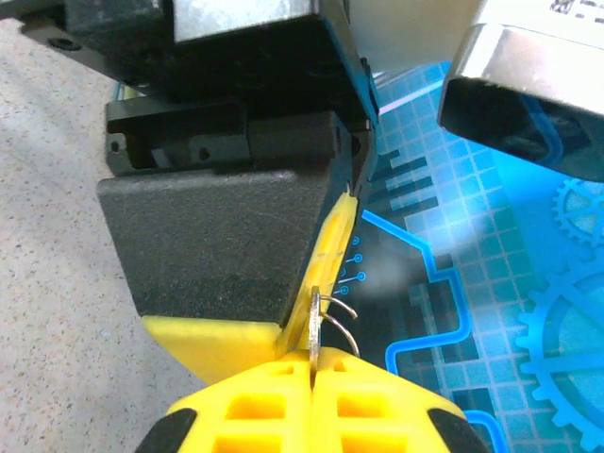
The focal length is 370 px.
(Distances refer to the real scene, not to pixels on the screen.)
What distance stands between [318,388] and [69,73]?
51.8 centimetres

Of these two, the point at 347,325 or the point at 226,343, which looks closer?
the point at 226,343

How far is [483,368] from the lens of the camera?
56.2 centimetres

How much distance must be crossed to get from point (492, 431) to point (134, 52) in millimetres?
648

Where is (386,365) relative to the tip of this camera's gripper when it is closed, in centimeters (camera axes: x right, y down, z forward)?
(14.2, 20.0, 54.4)

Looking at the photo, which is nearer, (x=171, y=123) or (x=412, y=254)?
(x=171, y=123)

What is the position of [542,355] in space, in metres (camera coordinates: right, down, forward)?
(0.345, 0.181, 0.529)

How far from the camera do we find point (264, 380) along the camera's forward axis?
0.074 metres

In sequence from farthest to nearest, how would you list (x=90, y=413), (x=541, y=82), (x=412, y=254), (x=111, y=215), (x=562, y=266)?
(x=412, y=254) > (x=562, y=266) > (x=90, y=413) > (x=111, y=215) > (x=541, y=82)

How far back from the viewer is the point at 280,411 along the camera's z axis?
0.234 ft

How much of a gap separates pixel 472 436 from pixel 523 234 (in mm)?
621

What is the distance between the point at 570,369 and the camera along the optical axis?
1.667 ft

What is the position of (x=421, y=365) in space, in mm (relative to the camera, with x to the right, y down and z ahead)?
(195, 224, 609)

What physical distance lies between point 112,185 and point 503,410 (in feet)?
2.043

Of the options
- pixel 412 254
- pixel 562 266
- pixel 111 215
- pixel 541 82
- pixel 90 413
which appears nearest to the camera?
pixel 541 82

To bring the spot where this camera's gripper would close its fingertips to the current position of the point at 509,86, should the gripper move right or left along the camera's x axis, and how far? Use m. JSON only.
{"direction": "right", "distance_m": 0.034}

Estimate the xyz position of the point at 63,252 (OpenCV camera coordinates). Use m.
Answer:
(-0.245, 0.023, 0.375)

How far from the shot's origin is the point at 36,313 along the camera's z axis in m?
0.337

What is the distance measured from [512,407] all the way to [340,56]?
2.045 feet

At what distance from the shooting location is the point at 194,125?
0.089m

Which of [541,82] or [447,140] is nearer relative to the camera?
[541,82]

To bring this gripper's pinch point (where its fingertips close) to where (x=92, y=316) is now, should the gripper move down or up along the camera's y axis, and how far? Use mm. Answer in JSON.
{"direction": "down", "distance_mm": 55}

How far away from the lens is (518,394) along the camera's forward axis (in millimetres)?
531

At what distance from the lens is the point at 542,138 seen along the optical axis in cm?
7.8

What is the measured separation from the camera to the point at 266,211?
7.7 centimetres

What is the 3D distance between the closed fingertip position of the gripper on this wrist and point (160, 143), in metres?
0.069

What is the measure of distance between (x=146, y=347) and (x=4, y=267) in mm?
164
